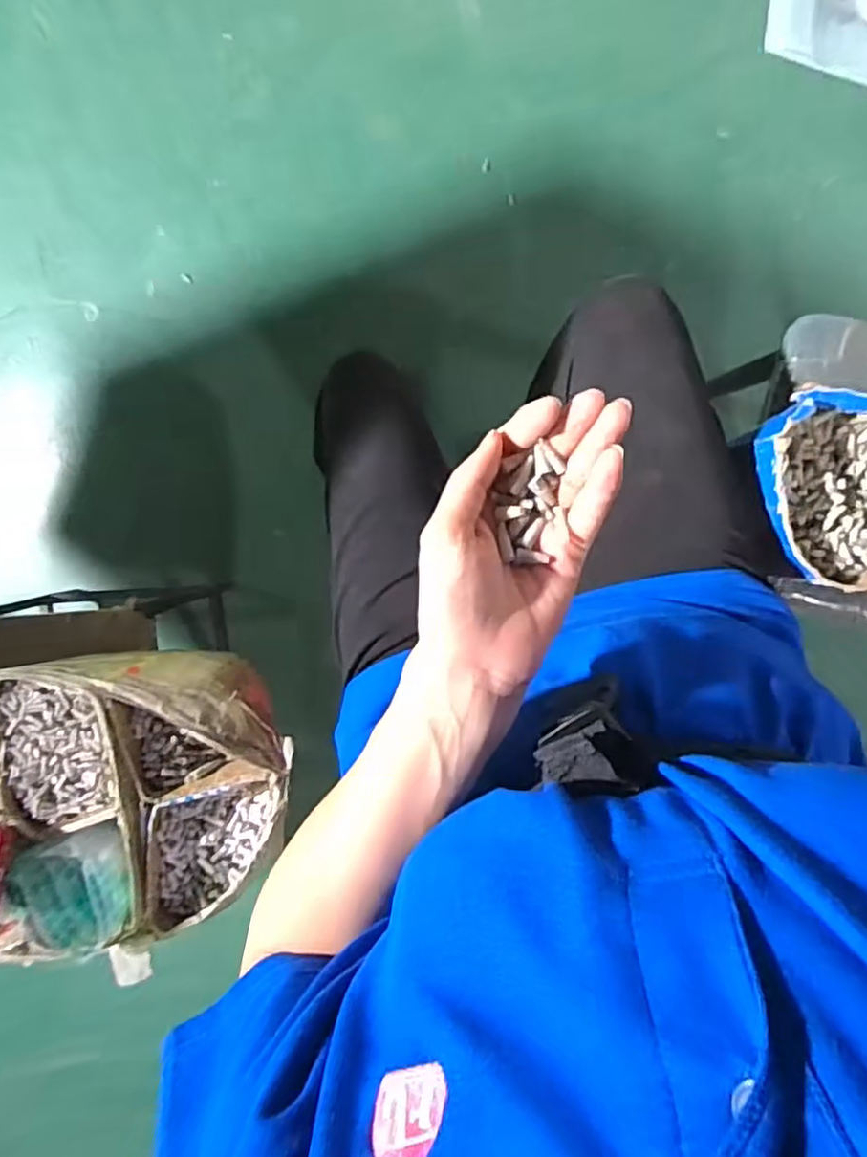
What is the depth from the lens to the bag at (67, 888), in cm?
67.0
